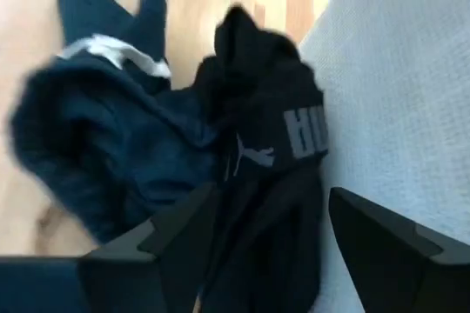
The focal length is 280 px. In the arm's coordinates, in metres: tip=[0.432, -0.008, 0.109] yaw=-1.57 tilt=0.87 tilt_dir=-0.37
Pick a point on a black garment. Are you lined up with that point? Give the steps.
Black garment: pixel (255, 81)
Spot straight below the gripper: (239, 219)
Error right in the image ≈ -0.001 m
Error up in the image ≈ 0.067 m
Image right, in the arm's axes = (cos(yaw), sin(yaw)) = (cos(-1.57), sin(-1.57)) = (0.001, -1.000)
Image up, in the arm's axes = (-sin(yaw), cos(yaw)) = (1.000, 0.001)
Move = error right · image right + error up · image up = -0.001 · (0.001, -1.000) + 0.067 · (1.000, 0.001) = (0.067, 0.001) m
New position = tip + move = (0.432, -0.008) + (0.067, 0.001) = (0.499, -0.007) m
Length of the move = √(0.067² + 0.001²) = 0.067 m
Lined up (within 0.02 m)? 0.067 ≥ 0.02, so no
